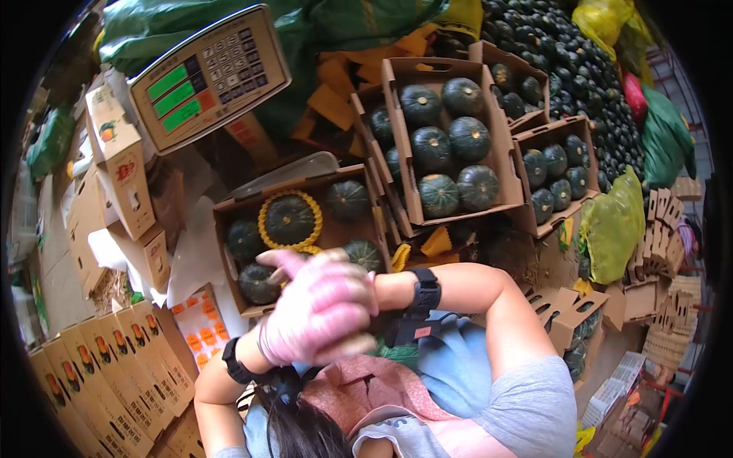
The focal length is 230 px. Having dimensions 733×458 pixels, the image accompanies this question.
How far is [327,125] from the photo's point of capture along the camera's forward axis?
53.8 centimetres

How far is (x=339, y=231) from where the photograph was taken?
0.44 m

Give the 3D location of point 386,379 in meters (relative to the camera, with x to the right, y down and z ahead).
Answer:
(0.042, 0.248, 0.334)

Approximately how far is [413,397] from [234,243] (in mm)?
396

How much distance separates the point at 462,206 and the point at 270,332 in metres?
0.36

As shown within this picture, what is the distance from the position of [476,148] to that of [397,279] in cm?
27.4

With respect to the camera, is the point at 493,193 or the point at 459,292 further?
the point at 493,193

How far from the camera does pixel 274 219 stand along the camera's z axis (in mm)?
397

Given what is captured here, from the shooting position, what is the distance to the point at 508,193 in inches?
15.41

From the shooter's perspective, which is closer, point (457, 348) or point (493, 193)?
point (457, 348)

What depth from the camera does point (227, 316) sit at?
1.527 feet

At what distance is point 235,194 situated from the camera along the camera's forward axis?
452mm

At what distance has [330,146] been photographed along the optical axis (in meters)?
0.58

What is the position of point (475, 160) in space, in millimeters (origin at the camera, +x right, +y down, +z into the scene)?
(209, -132, 380)

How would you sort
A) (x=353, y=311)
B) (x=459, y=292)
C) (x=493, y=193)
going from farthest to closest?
1. (x=493, y=193)
2. (x=459, y=292)
3. (x=353, y=311)

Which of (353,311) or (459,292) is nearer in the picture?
(353,311)

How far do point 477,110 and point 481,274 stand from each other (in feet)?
1.01

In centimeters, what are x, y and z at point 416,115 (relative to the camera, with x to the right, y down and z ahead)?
(9.3, -19.6, 35.3)

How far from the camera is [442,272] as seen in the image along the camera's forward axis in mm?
269

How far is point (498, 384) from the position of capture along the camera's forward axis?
166mm

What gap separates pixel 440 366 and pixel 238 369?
0.866 feet

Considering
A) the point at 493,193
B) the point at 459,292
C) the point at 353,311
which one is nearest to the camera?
the point at 353,311

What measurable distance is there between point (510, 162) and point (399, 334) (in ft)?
1.20
